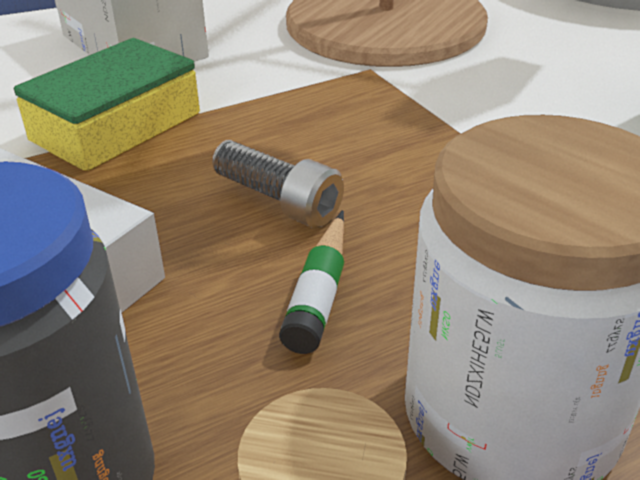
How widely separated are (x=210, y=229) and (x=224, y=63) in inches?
7.73

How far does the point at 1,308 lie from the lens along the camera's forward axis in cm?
17.8

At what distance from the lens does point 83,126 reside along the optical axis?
0.407 m

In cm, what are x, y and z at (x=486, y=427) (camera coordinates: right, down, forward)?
(5.2, 5.8, 23.6)

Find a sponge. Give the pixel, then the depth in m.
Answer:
(108, 102), 0.414 m

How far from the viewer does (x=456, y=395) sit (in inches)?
9.35

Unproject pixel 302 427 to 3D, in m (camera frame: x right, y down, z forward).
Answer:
(-0.006, 0.059, 0.239)

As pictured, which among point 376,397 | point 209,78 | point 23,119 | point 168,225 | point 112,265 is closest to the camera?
point 376,397

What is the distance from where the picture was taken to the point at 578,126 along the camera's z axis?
24.1cm

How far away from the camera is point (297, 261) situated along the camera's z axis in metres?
0.359

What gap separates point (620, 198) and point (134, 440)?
6.35 inches

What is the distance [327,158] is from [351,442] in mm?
225

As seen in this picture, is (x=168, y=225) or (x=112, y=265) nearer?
(x=112, y=265)

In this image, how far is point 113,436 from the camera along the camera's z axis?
0.223 metres

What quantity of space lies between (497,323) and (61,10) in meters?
0.463

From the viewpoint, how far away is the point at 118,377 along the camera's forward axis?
0.219 m

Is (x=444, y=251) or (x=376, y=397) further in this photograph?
(x=376, y=397)

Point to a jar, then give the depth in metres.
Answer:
(528, 301), 0.203 metres

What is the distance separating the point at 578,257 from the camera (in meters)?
0.193
